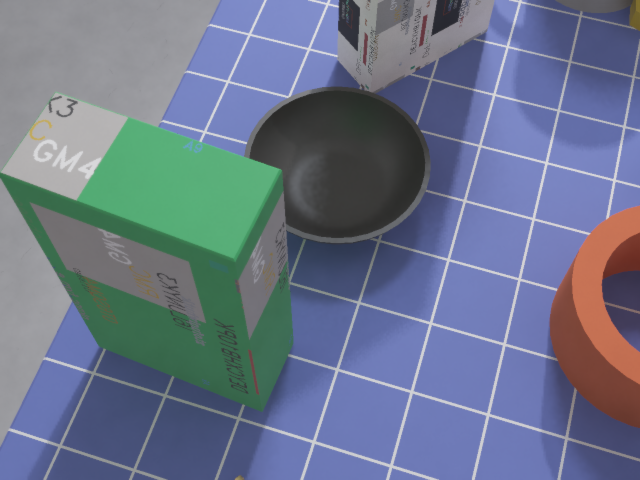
Input: Length of the straight line joining the box at (x=161, y=244) and the bowl at (x=343, y=163)?
a: 46 millimetres
b: 477 millimetres
c: 218 millimetres
d: 100 millimetres
Output: c
Input: How far from the spot at (x=218, y=93) is the spot at (x=263, y=331)?
a: 113 millimetres
b: 210 millimetres
Output: b
Input: Work out which of the box at (x=161, y=244) and the bowl at (x=343, y=163) is closer to the camera.
a: the bowl
b: the box
Output: b
Input: Where along the depth axis is the spot at (x=106, y=245), counting from the camera?
a: 187 millimetres
b: 58 millimetres
c: 337 millimetres
d: 104 millimetres
Output: c
Input: distance camera the spot at (x=609, y=436)
a: 443 millimetres
b: 707 millimetres
Output: a
Input: The spot at (x=263, y=331) further away than the spot at (x=151, y=361)?
a: Yes
b: No
Output: b
Input: How distant is the spot at (x=106, y=245) from the spot at (x=151, y=361)?
a: 128 millimetres
b: 256 millimetres
c: 515 millimetres
Output: a
